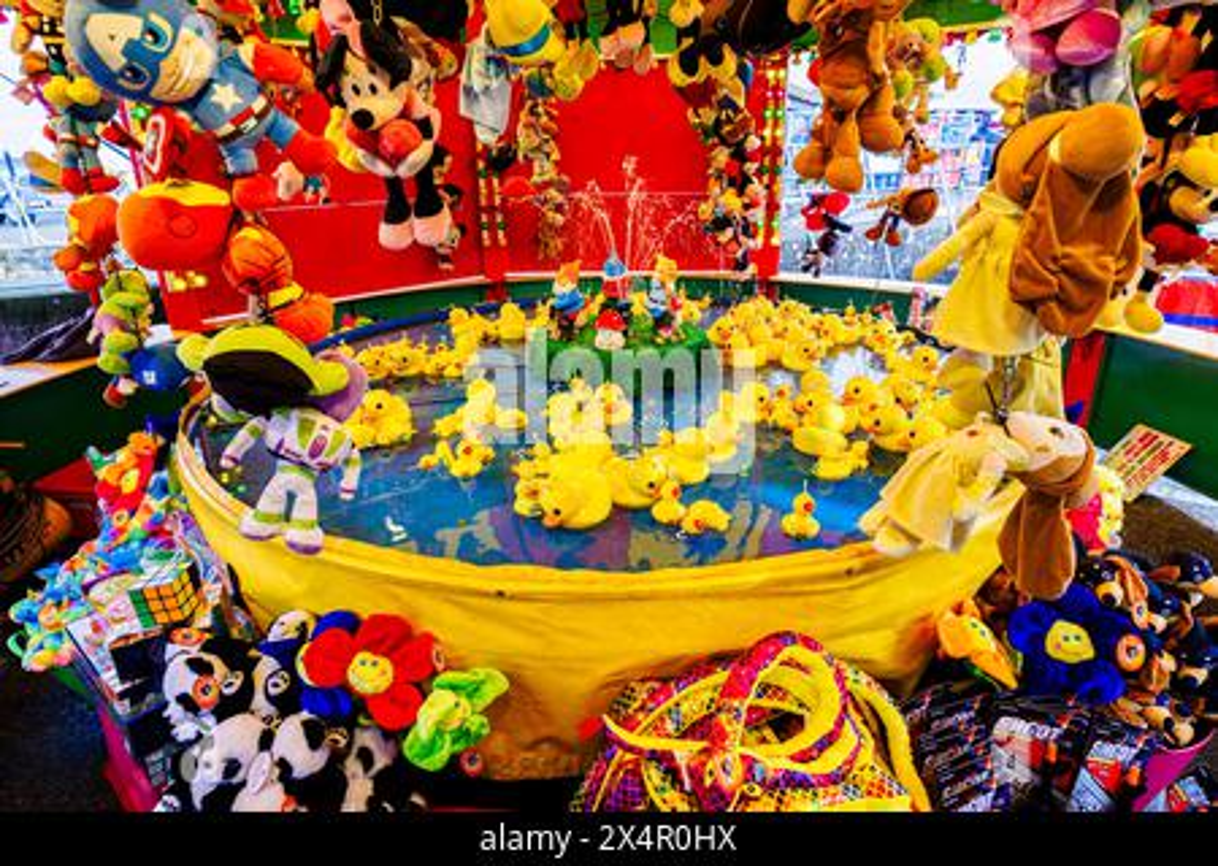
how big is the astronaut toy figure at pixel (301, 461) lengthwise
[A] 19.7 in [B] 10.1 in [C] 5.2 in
B

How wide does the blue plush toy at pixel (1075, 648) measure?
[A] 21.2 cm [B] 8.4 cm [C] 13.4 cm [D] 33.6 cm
A

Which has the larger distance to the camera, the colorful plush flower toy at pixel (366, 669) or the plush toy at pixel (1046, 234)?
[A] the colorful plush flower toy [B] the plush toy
A

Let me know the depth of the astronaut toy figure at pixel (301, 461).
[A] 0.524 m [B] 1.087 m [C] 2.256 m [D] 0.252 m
B

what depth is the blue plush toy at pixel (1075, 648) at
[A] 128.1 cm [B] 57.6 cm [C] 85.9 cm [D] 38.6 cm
A

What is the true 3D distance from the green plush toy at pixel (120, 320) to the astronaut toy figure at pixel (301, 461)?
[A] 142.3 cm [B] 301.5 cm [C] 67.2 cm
C

